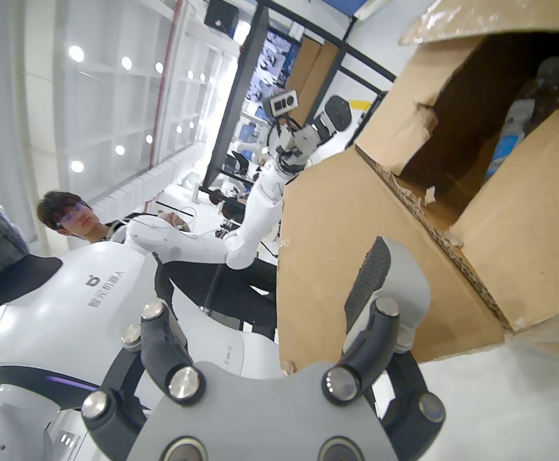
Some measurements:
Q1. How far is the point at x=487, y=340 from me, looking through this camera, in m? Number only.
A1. 0.102

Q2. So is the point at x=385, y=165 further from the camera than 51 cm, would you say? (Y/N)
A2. N

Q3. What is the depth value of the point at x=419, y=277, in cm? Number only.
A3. 7.5

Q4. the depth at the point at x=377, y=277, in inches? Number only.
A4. 3.2

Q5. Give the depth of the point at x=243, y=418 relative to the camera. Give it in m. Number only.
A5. 0.056

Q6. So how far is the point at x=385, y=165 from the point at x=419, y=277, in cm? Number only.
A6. 17.7

